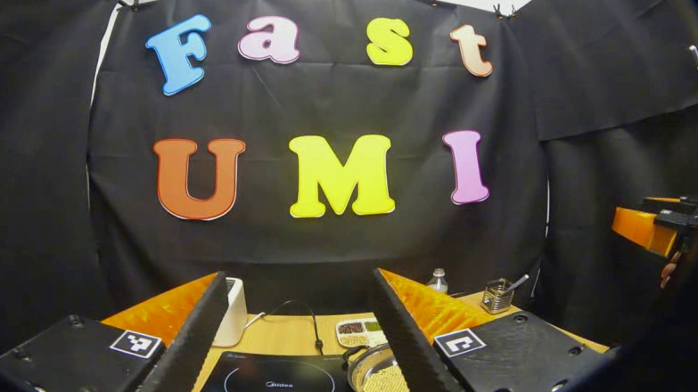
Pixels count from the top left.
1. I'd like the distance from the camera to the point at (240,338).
61.6 cm
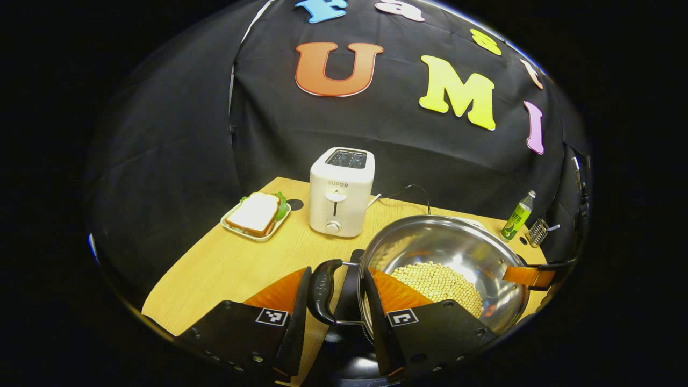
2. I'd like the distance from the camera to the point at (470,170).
51.6 cm
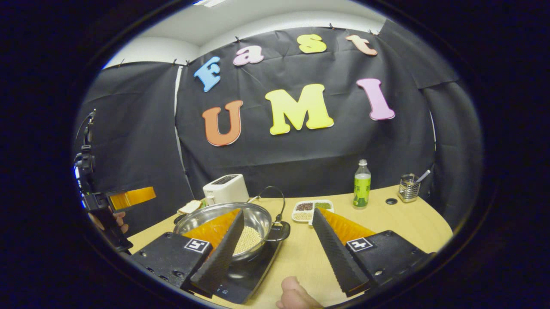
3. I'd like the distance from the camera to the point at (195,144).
84.8 cm
